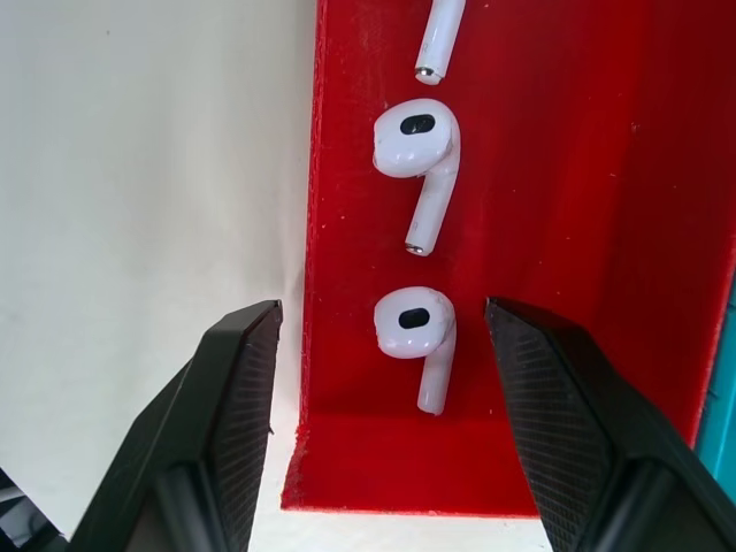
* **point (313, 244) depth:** 109 mm.
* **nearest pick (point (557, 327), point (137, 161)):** Point (557, 327).
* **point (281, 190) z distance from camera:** 113 mm.
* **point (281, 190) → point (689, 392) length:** 97 mm.
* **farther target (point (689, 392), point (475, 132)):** Point (475, 132).
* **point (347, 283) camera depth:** 111 mm.
